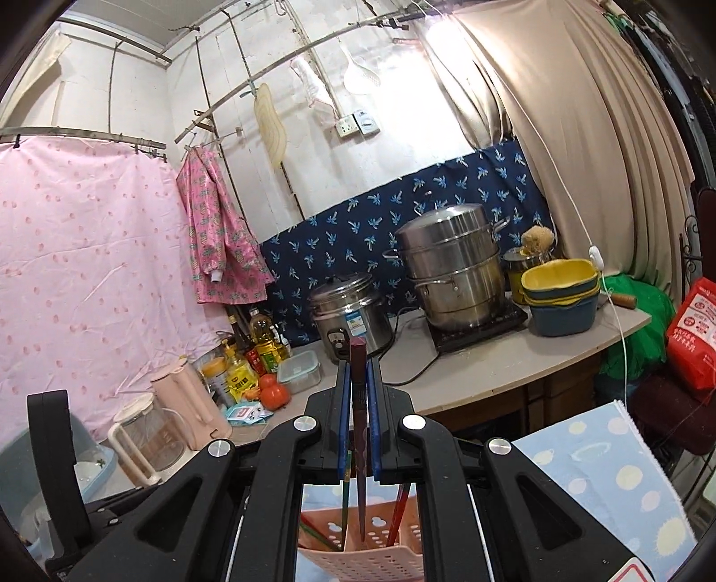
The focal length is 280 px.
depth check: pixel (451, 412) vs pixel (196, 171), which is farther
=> pixel (196, 171)
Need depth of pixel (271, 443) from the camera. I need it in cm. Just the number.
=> 6.5
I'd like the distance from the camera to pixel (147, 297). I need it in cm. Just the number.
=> 78.1
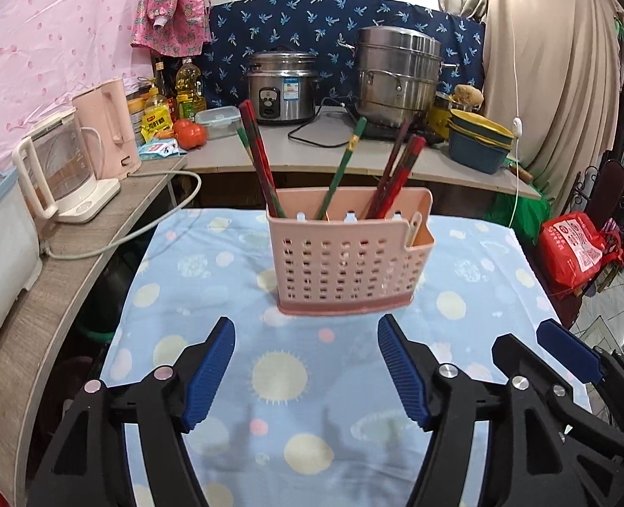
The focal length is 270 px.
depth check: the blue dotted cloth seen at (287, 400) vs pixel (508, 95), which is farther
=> pixel (508, 95)
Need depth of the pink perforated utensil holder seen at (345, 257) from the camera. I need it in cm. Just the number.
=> 27.4
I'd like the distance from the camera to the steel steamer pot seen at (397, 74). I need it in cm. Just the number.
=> 60.0
